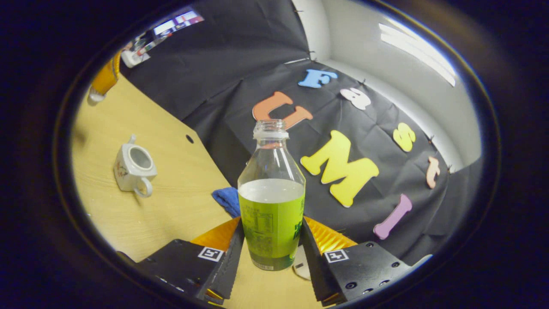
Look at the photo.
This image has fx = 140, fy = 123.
The spot at pixel (276, 94) is how far from the camera? Measure in centimetres. Answer: roughly 89.7 cm
The spot at pixel (254, 124) closer than the spot at pixel (258, 208)? Answer yes or no. Answer: no
dist the spot at pixel (254, 124) to the spot at pixel (350, 103)? Measure in centimetres. Answer: roughly 71.7 cm
In this photo, does the spot at pixel (370, 175) lie less than 30 cm from the point the shot was taken from? Answer yes or no. Answer: no
Does the spot at pixel (330, 148) lie farther from the camera than the spot at pixel (350, 103)? Answer yes or no. Answer: no
Judging from the image, how far is the spot at pixel (300, 221) from the spot at pixel (258, 208)? Measure in centimetres. Answer: roughly 4.8 cm
